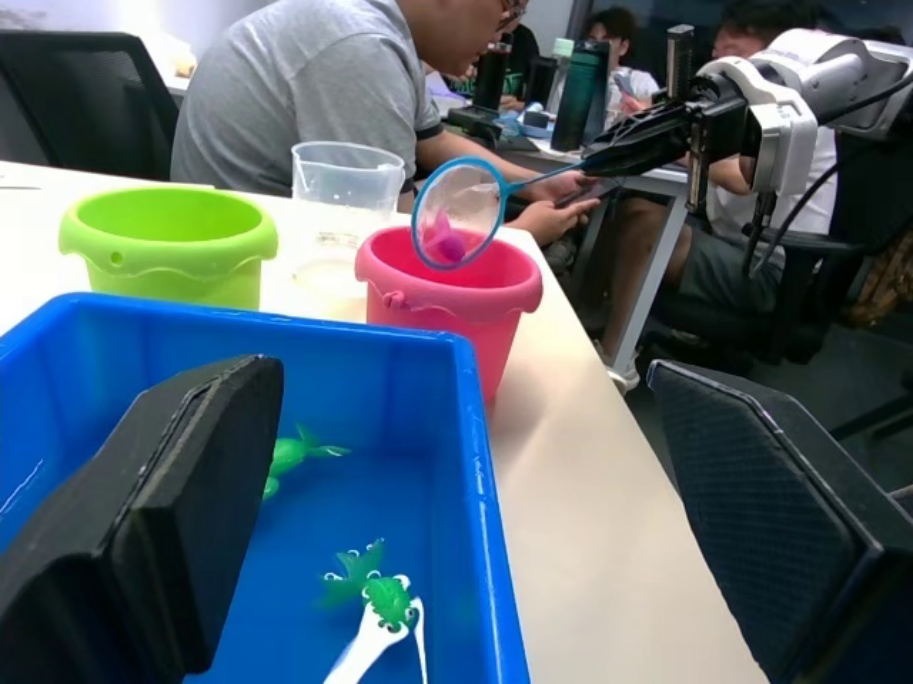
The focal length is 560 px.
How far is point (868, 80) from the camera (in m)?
0.34
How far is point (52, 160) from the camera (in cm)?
90.3
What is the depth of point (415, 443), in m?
0.30
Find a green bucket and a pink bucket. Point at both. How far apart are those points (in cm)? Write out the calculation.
Green bucket: pixel (191, 245), depth ~ 30.6 cm
Pink bucket: pixel (477, 299), depth ~ 31.2 cm
Gap in the image plane ~ 15.9 cm
Depth gap = 31.2 - 30.6 = 0.6 cm
Straight-line distance = sqrt(gap in the image plane**2 + depth gap**2) = sqrt(15.9**2 + 0.6**2) = 15.9 cm
